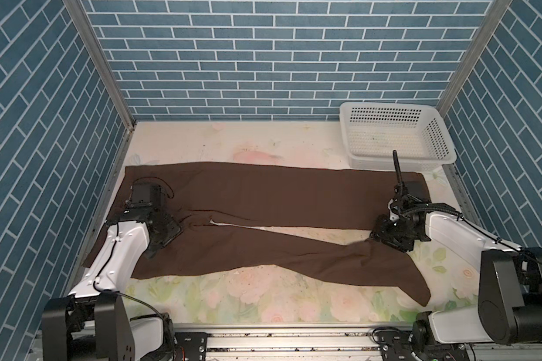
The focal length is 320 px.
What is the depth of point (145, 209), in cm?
63.7
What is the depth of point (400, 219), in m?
0.785
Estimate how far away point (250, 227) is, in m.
0.951
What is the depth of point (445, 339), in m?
0.617
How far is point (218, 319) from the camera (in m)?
0.800
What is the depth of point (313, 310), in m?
0.811
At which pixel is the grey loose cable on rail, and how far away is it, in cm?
(369, 359), 74.3 cm
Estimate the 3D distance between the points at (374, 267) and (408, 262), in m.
0.104
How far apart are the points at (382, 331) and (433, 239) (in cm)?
29.9
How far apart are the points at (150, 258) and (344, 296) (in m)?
0.500
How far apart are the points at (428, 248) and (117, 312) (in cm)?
82.3
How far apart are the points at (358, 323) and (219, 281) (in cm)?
37.1
